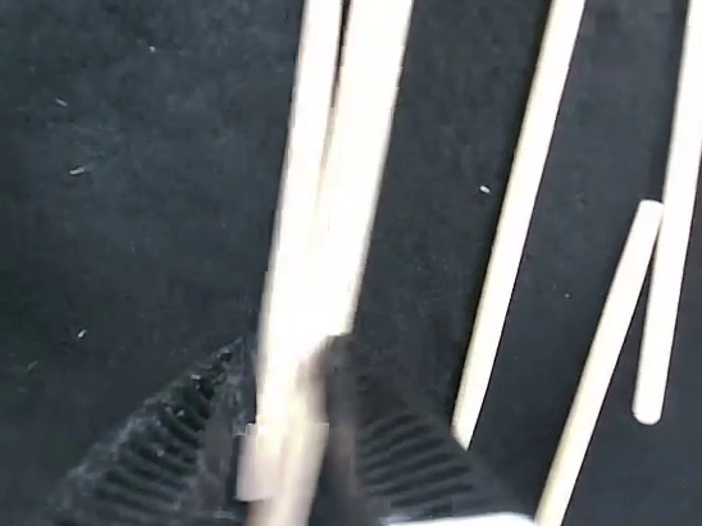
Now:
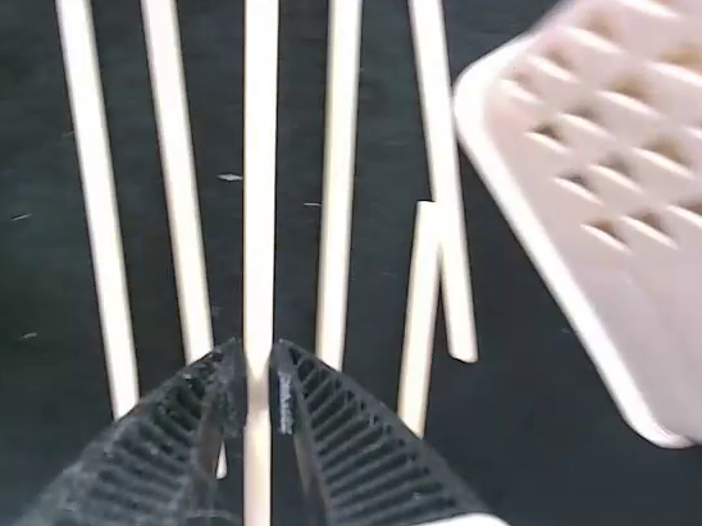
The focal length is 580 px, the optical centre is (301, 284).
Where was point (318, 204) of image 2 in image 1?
[494, 190]
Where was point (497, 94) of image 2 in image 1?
out of view
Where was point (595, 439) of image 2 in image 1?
out of view
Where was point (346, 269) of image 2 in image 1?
[515, 287]
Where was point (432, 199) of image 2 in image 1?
[661, 198]
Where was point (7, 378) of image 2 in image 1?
[48, 381]
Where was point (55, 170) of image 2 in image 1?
[130, 100]
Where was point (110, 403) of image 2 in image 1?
hidden
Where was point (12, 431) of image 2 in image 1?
[51, 447]
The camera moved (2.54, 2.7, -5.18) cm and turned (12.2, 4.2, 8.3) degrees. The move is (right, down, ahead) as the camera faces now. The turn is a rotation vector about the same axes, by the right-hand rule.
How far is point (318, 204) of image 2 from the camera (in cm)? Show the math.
In image 1: (494, 190)
Lens distortion: small
Corrected for the turn = (494, 190) rotated by (-12.2, -4.2, -8.3) degrees = (439, 292)
Shift in x = 439 - 318 = 121 px
Pixels from centre = 439 - 301 = 138 px
Depth = (focal length * move right - pixels from centre * move ahead) / shift = (580 * 2.54 - 138 * (-5.18)) / 121 = (1473.2 - (-714.84)) / 121 = 2188.04 / 121 = 18.1 cm
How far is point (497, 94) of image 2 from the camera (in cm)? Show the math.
In image 1: out of view, so can't triangulate
Depth by eye: about 17.8 cm
